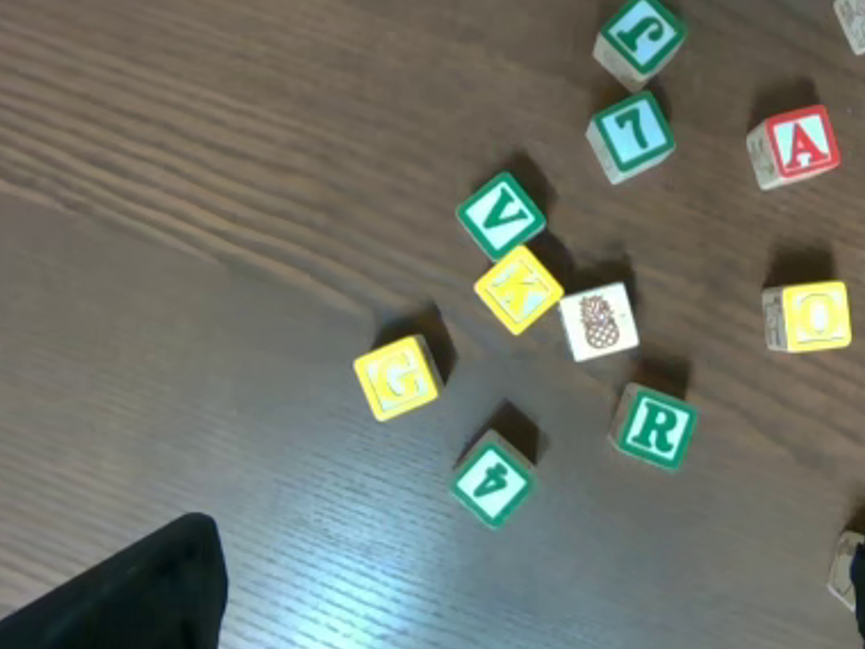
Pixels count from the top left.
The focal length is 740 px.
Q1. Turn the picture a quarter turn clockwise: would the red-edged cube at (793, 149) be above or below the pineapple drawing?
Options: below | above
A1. below

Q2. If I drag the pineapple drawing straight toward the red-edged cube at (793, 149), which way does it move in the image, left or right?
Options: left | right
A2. right

